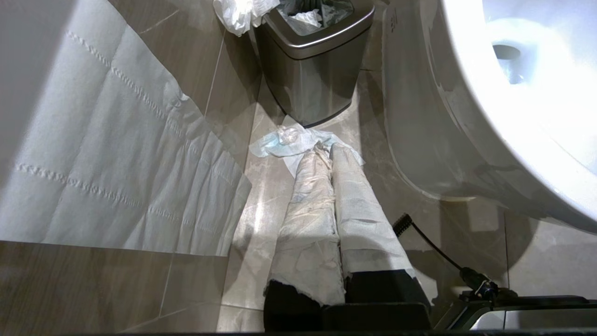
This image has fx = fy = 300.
depth from camera for pixel [220, 125]
A) 555 millimeters B) 53 millimeters C) 116 millimeters D) 254 millimeters
A)
which one closer to camera, the waste bin near [312, 70] or pixel [96, 288]?
A) the waste bin near [312, 70] B) pixel [96, 288]
B)
Distance of pixel [93, 205] from the lens?
A) 52 millimeters B) 83 millimeters C) 212 millimeters D) 133 millimeters
D)
Quick one: depth of pixel [501, 22]?
A) 496 millimeters B) 1084 millimeters
A)
What distance separates pixel [60, 314] from the camera?
A) 450 millimeters B) 243 millimeters C) 131 millimeters
B)
